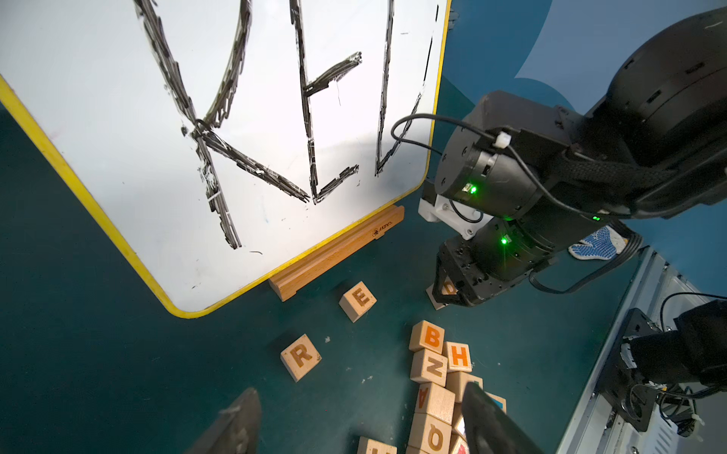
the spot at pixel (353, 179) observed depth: 271 mm
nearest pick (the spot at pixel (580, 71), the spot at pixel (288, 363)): The spot at pixel (288, 363)
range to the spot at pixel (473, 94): 614 mm
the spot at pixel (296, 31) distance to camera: 176 mm
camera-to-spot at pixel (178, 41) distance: 140 mm
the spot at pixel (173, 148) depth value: 159 mm
